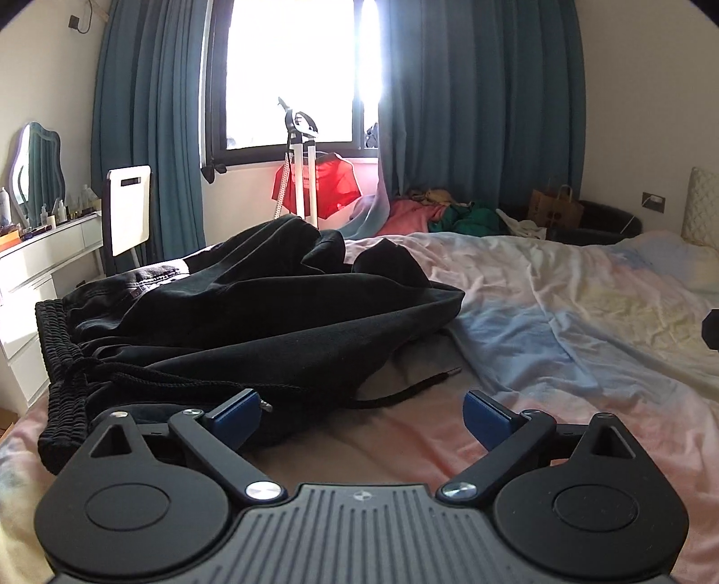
Query: Can you tell how far the surface at column 190, row 324 is from the camera?
A: 0.36 m
B: 0.75 m
Result: A
Query: Along the viewing direction, how far away is the surface at column 290, row 173?
A: 0.90 m
B: 0.59 m
C: 2.06 m
D: 1.36 m
Result: D
Query: Q: distance between the surface at column 190, row 324 and the surface at column 454, row 373?
A: 0.44 m
B: 0.31 m
C: 0.62 m
D: 0.86 m
Result: B
Query: Would you say the surface at column 483, row 162 sits under 0.77 m away from the camera?
A: Yes
B: No
Result: B
Query: In terms of depth, which comes first from the camera: the surface at column 454, row 373 or the surface at column 441, row 225?
A: the surface at column 454, row 373
B: the surface at column 441, row 225
Result: A
